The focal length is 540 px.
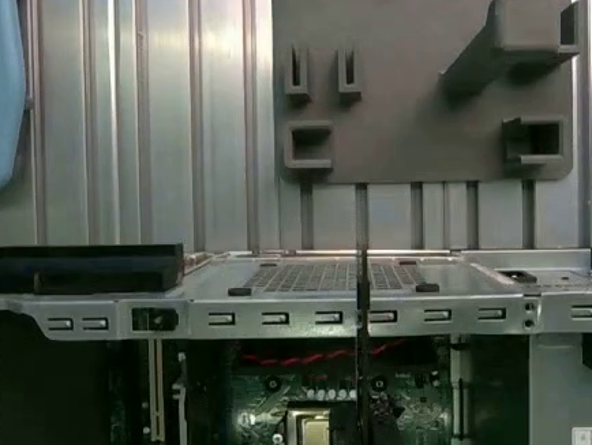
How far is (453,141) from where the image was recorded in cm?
37.5

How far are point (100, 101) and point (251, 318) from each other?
24.9 centimetres

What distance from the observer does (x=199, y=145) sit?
39.3 cm

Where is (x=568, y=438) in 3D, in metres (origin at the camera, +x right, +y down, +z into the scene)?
(0.118, 0.094, 0.229)

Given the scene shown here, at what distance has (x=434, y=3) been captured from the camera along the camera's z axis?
0.37 metres

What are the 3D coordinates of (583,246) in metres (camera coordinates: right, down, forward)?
(0.204, 0.017, 0.373)

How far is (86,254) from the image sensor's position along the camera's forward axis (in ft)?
0.87

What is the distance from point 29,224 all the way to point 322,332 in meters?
0.28

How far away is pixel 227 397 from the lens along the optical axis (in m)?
0.39

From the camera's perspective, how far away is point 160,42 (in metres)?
0.39

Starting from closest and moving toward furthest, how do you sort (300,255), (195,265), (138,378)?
(195,265)
(300,255)
(138,378)

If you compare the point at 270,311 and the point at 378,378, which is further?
the point at 378,378

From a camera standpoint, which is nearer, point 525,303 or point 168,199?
point 525,303

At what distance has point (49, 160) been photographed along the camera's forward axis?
40.4 centimetres

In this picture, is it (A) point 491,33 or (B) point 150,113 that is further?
(B) point 150,113

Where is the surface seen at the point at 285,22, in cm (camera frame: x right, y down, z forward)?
(-0.7, -14.2, 38.1)

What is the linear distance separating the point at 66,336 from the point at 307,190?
0.20m

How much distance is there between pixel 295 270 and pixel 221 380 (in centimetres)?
12.6

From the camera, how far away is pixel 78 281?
0.824 feet

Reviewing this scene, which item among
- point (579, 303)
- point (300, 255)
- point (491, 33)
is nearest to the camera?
point (579, 303)

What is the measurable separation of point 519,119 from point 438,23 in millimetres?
91

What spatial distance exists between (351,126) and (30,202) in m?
0.24

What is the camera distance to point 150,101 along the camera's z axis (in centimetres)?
39.5
